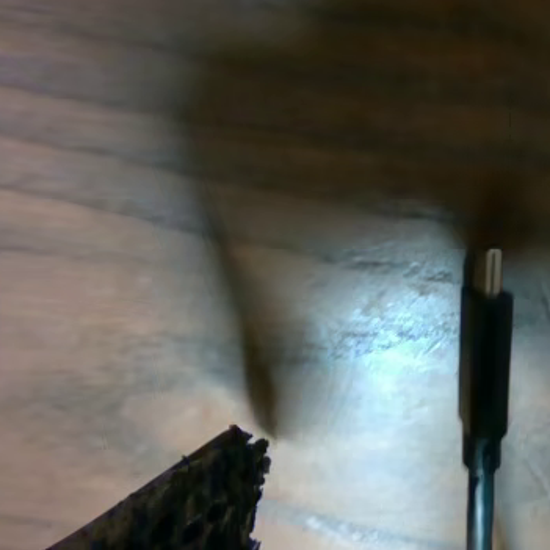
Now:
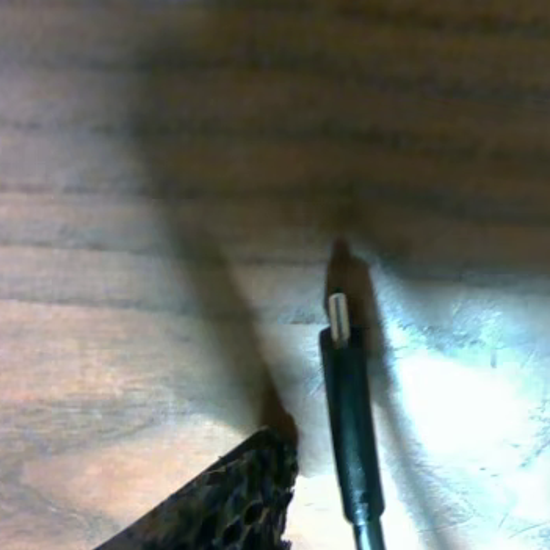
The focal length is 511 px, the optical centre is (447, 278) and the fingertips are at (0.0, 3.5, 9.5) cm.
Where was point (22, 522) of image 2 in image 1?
[107, 459]
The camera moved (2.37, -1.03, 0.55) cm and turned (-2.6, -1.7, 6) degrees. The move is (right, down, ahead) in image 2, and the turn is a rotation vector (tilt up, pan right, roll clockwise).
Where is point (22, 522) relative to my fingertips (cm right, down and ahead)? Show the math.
Same point in image 1: (107, 459)
Lens distortion: small
Without the rotation = (107, 459) rotated by (2.6, 1.7, -6) degrees = (152, 463)
Disparity in x = 152 - 22 = 130 px
Pixels from centre = 152 - 447 = -295 px
Depth = (focal length × move right - pixels from centre × move ahead) / disparity = (511 × 2.37 - (-295) × 0.55) / 130 = (1211.07 - (-162.25)) / 130 = 1373.32 / 130 = 10.6 cm
Right of the camera ≈ -9.0 cm
Down from the camera ≈ 5.1 cm
Offset = (right, down, depth) - fingertips = (-9.0, 5.1, 10.6) - (0.0, 3.5, 9.5) = (-9.0, 1.6, 1.1) cm
Between the fingers? no
